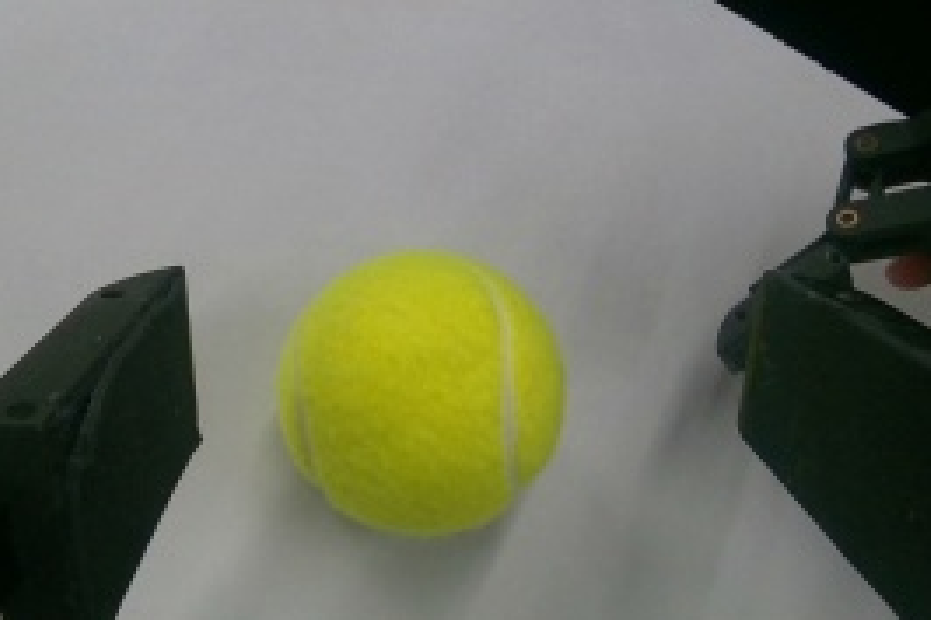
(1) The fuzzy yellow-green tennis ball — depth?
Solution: Approximately 15.0 centimeters.
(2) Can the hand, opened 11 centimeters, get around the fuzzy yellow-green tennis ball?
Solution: Yes.
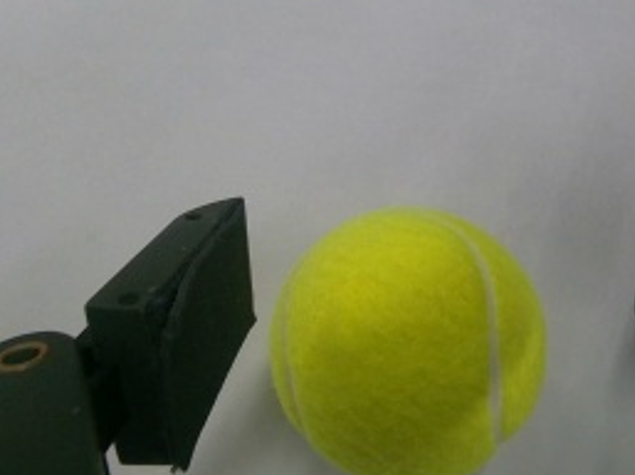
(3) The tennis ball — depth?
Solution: Approximately 10.4 centimeters.
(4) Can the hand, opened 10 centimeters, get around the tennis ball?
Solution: Yes.
